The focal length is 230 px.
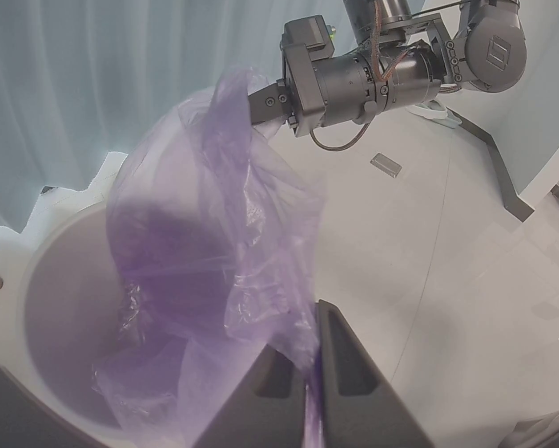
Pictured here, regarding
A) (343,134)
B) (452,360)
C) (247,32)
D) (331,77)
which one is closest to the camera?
(331,77)

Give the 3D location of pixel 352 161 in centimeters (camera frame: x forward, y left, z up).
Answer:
(79.0, -26.6, 22.3)

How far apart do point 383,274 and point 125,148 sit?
0.715 m

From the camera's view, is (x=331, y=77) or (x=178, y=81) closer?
(x=331, y=77)

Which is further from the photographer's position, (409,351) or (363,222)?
(363,222)

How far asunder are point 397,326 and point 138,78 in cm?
74.0

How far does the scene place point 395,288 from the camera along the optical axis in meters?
0.486

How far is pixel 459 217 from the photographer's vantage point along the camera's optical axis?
0.708 m

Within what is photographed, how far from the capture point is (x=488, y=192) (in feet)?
2.923

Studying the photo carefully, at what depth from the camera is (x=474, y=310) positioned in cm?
46.6

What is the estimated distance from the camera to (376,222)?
613 mm

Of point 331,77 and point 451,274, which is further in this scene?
point 451,274

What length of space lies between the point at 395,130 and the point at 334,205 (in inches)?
31.41

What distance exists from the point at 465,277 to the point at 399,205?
0.304 m

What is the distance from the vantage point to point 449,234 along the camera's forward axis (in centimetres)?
63.7

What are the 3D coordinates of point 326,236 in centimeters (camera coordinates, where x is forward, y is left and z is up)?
(55.3, -11.3, -3.1)

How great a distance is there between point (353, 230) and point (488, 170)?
1.258 m

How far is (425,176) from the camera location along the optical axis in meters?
0.841

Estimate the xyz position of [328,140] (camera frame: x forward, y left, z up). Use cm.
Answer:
(85.6, -19.0, 32.9)

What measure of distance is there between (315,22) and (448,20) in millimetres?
2097

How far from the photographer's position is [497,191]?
91.9cm

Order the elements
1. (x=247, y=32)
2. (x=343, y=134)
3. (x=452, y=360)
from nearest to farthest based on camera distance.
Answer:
1. (x=452, y=360)
2. (x=247, y=32)
3. (x=343, y=134)

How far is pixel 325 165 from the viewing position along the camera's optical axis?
739mm
